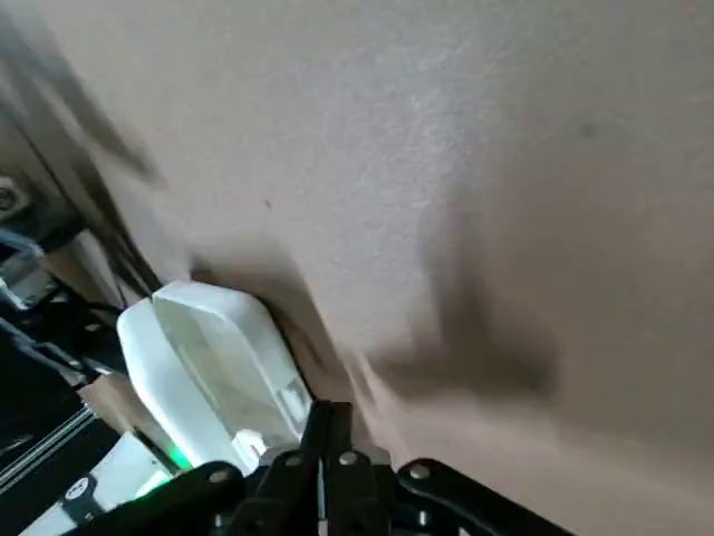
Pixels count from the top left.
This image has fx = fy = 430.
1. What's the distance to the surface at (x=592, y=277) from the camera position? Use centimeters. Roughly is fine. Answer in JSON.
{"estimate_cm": 8}
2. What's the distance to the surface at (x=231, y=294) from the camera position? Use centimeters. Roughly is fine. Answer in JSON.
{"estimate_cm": 17}
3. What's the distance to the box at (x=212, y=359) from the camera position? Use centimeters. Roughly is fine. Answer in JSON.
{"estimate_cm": 20}
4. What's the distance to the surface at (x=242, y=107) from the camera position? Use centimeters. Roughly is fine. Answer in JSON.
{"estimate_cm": 12}
